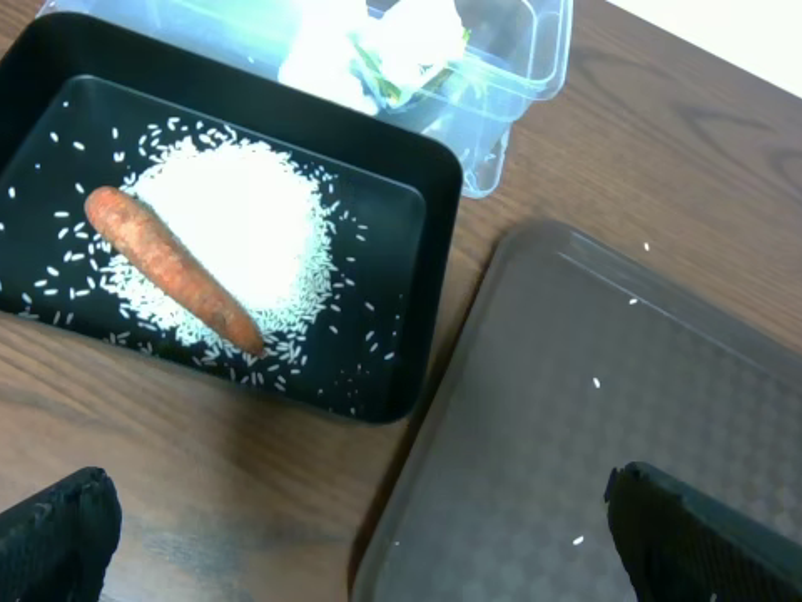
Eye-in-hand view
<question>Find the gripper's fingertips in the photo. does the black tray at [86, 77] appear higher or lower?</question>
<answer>In the photo, the black tray at [86, 77] appears higher than the gripper's fingertips.</answer>
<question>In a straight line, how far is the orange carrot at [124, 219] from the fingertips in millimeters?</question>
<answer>247 millimetres from the fingertips.</answer>
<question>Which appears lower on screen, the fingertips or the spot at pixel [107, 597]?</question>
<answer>In the frame, the spot at pixel [107, 597] appears lower than the fingertips.</answer>
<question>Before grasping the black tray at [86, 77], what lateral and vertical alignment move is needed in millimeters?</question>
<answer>Roughly 180 millimetres to the left and 48 millimetres up.</answer>
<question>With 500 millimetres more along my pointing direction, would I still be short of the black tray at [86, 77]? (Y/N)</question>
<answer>N.</answer>
